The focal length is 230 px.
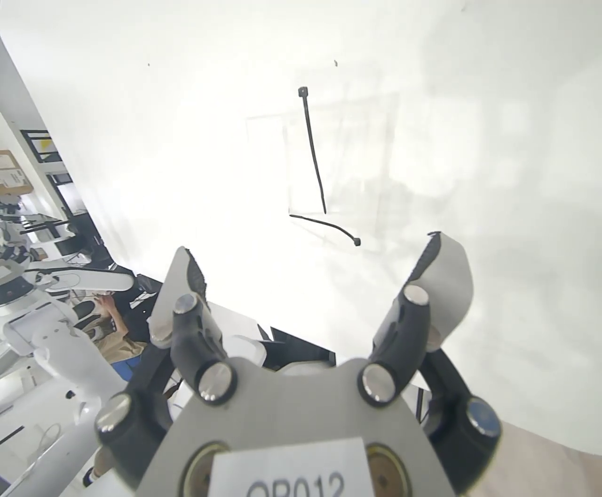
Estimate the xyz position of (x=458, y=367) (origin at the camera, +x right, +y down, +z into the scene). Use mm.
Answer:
(138, 116, 188)

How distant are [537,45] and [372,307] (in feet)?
0.667

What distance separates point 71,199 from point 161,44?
129.31 inches

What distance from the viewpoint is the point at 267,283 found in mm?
288

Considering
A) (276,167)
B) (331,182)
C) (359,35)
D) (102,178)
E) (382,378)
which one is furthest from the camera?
(102,178)

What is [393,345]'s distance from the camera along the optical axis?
65 millimetres

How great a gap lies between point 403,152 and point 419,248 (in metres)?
0.074

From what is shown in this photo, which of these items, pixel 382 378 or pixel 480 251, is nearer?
pixel 382 378

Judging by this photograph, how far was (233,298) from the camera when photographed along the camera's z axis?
0.350 metres

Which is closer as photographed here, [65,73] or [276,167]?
[276,167]

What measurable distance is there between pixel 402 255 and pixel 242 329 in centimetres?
204.2

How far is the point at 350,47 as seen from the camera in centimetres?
14.3

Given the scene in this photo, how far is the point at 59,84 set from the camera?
38.5 cm

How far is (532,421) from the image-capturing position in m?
0.172

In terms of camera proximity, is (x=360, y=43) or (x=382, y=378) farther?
(x=360, y=43)

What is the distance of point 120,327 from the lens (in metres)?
1.802

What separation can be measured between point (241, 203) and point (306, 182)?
3.86 inches

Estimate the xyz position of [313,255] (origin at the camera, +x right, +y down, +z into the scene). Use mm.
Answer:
(11, 19, 228)

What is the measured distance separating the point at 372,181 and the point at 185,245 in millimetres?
340

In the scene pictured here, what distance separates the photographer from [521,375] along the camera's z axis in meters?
0.165

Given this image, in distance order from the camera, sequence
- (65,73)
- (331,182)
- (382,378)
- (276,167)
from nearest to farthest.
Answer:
(382,378)
(331,182)
(276,167)
(65,73)

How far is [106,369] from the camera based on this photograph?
566 millimetres

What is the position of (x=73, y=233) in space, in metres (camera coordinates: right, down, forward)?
(-2.453, -0.040, 2.209)
